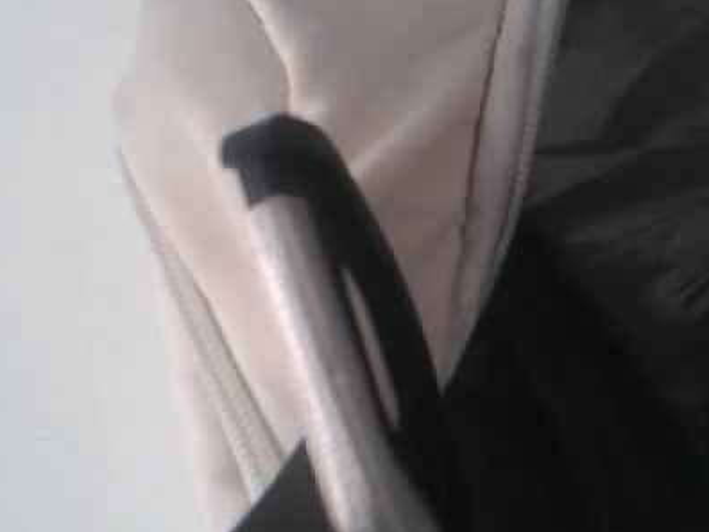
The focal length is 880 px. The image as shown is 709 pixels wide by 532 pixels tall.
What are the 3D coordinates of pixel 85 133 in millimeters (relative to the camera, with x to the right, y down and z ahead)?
(-128, -64, 425)

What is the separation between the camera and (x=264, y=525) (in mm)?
83

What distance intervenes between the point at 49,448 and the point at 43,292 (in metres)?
0.069

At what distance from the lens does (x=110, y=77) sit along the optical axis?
16.92 inches

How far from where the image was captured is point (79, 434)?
38.5 centimetres

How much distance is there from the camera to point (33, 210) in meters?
0.420

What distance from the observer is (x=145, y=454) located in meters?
0.375

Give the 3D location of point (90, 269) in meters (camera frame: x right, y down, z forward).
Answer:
(-0.119, 0.001, 0.405)

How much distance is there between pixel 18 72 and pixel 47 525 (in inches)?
8.56

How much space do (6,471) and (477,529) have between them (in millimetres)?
350

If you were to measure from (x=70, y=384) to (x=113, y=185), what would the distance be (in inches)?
3.60

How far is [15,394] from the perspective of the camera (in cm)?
39.7

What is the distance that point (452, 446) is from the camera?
0.316 ft

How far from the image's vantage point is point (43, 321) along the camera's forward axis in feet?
1.323

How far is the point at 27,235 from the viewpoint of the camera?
16.44 inches

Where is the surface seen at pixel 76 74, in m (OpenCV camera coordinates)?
(-0.136, -0.094, 0.435)

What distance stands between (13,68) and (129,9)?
6.6cm
